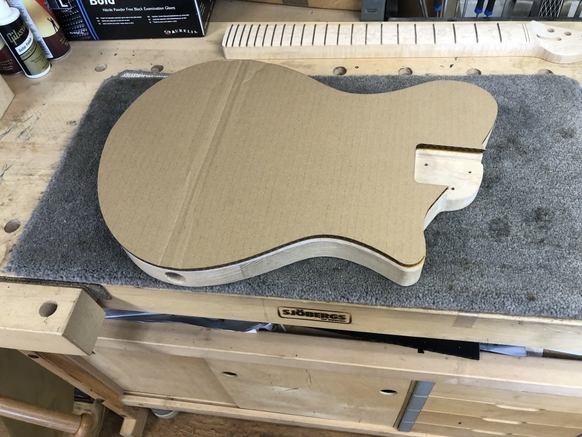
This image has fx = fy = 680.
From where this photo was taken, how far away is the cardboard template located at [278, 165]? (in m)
0.713 m.
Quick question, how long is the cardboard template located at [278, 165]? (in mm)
405 mm.
